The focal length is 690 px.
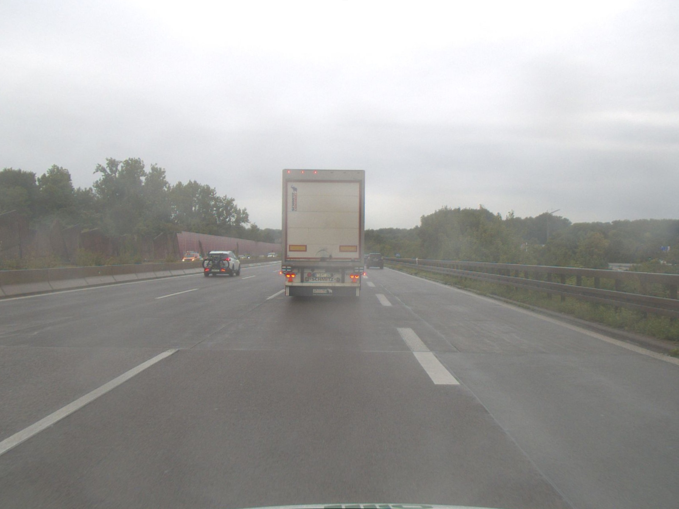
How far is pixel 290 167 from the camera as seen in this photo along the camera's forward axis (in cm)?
2043

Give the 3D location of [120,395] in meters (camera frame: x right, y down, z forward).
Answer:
(-2.31, 1.42, 7.24)

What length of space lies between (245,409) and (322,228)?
13974mm

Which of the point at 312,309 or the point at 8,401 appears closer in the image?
the point at 8,401

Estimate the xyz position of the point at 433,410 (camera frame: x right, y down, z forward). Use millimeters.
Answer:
(920, 1462, 6740)

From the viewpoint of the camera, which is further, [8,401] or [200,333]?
[200,333]

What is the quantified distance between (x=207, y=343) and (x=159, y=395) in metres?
4.09

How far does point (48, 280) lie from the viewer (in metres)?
25.1

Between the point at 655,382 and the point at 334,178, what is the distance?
13377 mm

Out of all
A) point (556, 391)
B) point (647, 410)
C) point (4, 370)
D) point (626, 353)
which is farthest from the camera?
point (626, 353)

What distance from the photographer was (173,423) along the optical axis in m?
6.17

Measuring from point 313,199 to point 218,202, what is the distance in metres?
2.80

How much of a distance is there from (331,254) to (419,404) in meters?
13.7

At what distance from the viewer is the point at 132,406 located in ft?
22.0

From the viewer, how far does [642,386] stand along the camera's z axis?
313 inches

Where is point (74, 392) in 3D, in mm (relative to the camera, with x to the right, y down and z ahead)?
(-2852, 1410, 7381)

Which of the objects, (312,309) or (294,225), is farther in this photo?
(294,225)

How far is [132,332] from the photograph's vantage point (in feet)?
42.0

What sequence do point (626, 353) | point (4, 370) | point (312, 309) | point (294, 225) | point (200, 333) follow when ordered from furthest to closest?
point (294, 225) > point (312, 309) > point (200, 333) > point (626, 353) > point (4, 370)

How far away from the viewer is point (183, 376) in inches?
328

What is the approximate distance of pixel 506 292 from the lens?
24753 mm

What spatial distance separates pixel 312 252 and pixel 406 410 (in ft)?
45.9

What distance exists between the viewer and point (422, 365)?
9.33 m
